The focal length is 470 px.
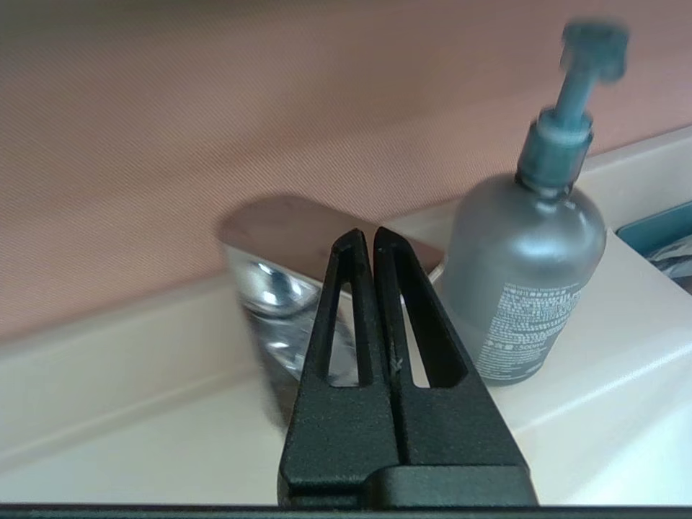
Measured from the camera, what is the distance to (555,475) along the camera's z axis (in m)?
0.32

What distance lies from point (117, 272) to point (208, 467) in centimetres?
14.2

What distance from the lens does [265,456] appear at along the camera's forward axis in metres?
0.31

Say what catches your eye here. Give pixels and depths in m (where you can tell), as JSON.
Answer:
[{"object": "chrome faucet", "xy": [292, 288]}, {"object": "grey pump bottle", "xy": [525, 281], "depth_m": 0.214}]

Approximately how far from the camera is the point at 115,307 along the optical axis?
296mm

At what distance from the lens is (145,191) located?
25.6 centimetres

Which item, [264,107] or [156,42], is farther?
[264,107]

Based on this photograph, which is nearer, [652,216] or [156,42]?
[156,42]

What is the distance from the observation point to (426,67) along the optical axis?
275 millimetres

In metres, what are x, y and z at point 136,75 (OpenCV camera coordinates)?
(-0.098, -0.086, 0.213)

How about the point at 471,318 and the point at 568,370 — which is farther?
the point at 568,370

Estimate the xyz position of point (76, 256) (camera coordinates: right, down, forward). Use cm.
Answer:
(-15.7, -0.2, 26.3)

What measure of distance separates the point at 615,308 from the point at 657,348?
0.118 ft

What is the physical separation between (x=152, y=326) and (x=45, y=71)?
0.17 meters

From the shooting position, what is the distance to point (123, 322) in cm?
29.4

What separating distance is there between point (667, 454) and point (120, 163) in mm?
409

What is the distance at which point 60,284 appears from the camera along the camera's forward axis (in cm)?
26.9

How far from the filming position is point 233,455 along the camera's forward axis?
0.31m
